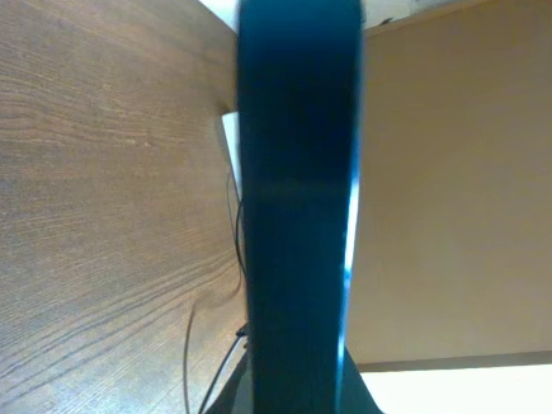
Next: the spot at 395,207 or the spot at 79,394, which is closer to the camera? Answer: The spot at 79,394
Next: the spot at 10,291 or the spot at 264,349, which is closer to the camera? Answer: The spot at 264,349
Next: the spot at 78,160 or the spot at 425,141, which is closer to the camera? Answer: The spot at 78,160
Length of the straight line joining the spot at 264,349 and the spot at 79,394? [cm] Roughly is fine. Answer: About 30 centimetres
